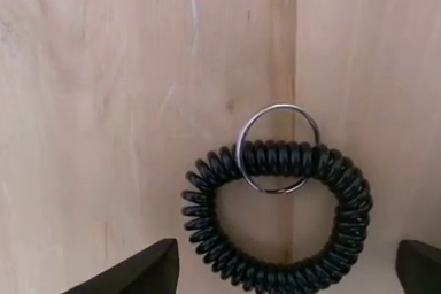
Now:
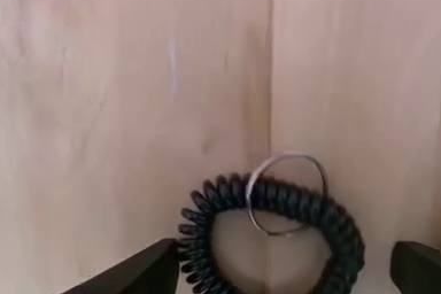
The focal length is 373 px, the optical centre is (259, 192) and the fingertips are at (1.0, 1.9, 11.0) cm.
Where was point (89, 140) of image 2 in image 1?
[110, 99]
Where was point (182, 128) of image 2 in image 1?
[203, 87]
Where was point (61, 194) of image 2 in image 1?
[84, 155]
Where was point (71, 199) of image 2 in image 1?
[94, 159]
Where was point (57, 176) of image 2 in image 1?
[81, 136]
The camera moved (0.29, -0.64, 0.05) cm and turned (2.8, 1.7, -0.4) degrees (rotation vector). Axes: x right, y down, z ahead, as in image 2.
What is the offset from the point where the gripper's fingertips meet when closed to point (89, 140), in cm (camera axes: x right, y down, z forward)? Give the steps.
Match in image 1: (110, 99)
Lens distortion: small
With the camera's turn undone = (110, 99) rotated by (-2.8, -1.7, 0.4) degrees = (99, 116)
Disparity in y = 116 − 140 = -24 px
Pixels from centre = 116 − 192 = -76 px
Depth = (focal length × move down − pixels from centre × move ahead) / disparity = (373 × (-0.64) − (-76) × 0.05) / (-24) = (-238.72 − (-3.8)) / (-24) = -234.92 / (-24) = 9.8 cm
Right of the camera = (x − centre x) × depth / focal length = (89 − 259) × 9.8 / 373 = -4.5 cm
Down from the camera = (y − centre y) × depth / focal length = (140 − 192) × 9.8 / 373 = -1.4 cm
Offset = (right, down, depth) − fingertips = (-4.5, -1.4, 9.8) − (1.0, 1.9, 11.0) = (-5.5, -3.3, -1.2) cm
Between the fingers? no
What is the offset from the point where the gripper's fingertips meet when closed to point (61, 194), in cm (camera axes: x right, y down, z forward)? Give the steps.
Match in image 1: (84, 155)
Lens distortion: small
With the camera's turn undone = (84, 155) rotated by (-2.8, -1.7, 0.4) degrees = (71, 172)
Disparity in y = 172 − 194 = -22 px
Pixels from centre = 172 − 192 = -20 px
Depth = (focal length × move down − pixels from centre × move ahead) / disparity = (373 × (-0.64) − (-20) × 0.05) / (-22) = (-238.72 − (-1)) / (-22) = -237.72 / (-22) = 10.8 cm
Right of the camera = (x − centre x) × depth / focal length = (61 − 259) × 10.8 / 373 = -5.7 cm
Down from the camera = (y − centre y) × depth / focal length = (194 − 192) × 10.8 / 373 = 0.1 cm
Offset = (right, down, depth) − fingertips = (-5.7, 0.1, 10.8) − (1.0, 1.9, 11.0) = (-6.7, -1.8, -0.2) cm
Between the fingers? no
